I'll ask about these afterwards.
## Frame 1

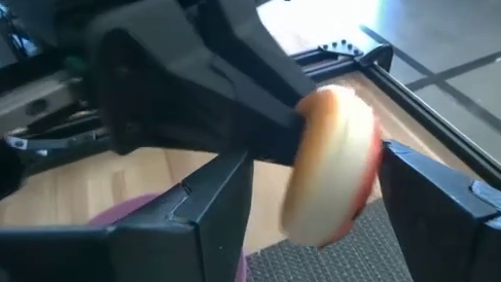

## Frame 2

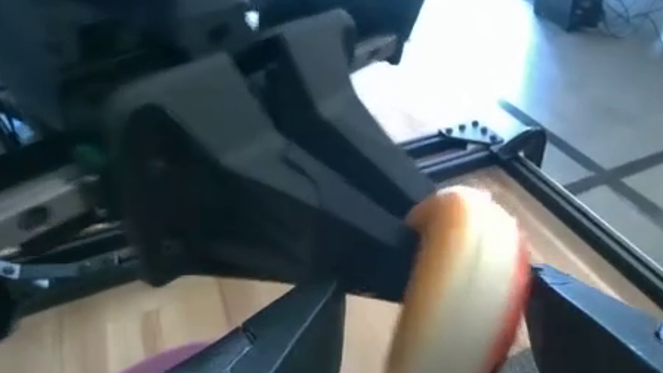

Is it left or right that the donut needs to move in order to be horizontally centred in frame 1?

left

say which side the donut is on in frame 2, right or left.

right

